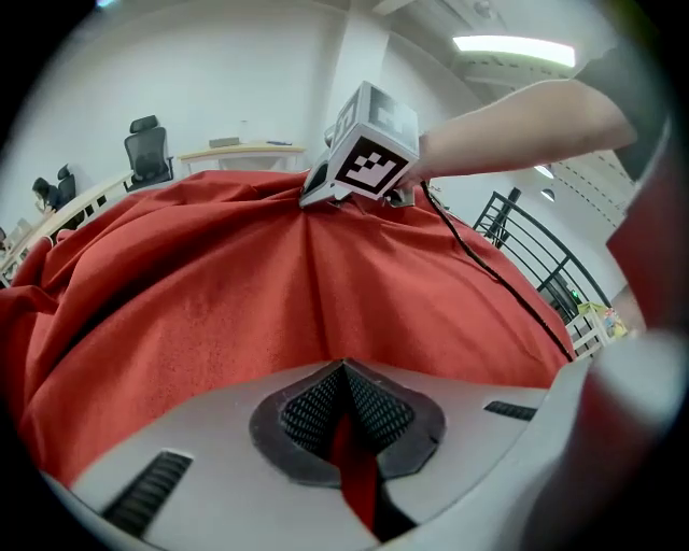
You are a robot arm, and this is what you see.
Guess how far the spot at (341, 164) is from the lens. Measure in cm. 12.5 centimeters
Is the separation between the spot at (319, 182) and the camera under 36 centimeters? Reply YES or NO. YES
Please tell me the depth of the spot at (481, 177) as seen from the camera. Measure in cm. 295.1 centimeters
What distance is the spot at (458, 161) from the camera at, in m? 0.128 meters
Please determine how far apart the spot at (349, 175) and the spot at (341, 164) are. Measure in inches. 0.6 inches
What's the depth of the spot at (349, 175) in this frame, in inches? 5.4 inches
